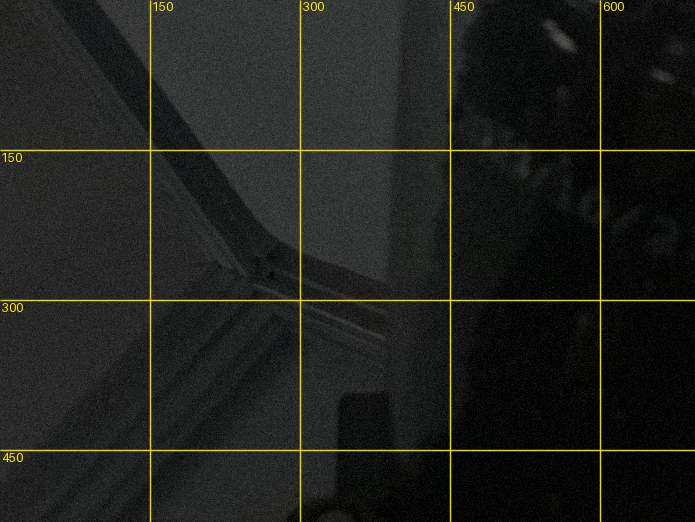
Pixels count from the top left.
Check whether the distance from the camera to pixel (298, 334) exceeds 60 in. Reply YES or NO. NO
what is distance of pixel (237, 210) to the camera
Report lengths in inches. The depth is 41.8 in.
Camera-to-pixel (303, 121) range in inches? Its depth is about 26.3 in.
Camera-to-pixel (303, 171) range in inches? The camera is 28.3 in from pixel (303, 171).
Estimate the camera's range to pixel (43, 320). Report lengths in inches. Estimated at 51.9 in.
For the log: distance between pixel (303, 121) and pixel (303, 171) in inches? About 2.2 in.
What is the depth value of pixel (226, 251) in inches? I'd estimate 42.5 in.
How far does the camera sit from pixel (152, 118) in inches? Depth: 39.5 in.
